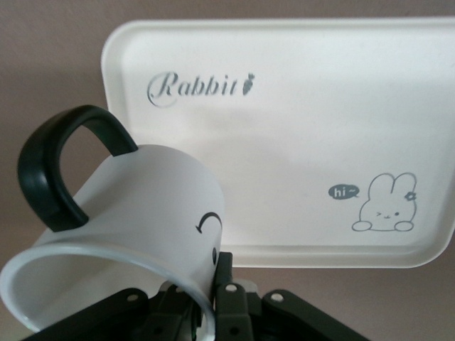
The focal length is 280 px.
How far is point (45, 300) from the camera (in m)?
0.136
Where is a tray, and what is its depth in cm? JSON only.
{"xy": [320, 121], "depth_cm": 22.8}
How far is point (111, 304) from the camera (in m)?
0.105
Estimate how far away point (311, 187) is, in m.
0.252
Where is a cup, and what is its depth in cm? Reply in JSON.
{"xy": [139, 227], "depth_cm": 11.5}
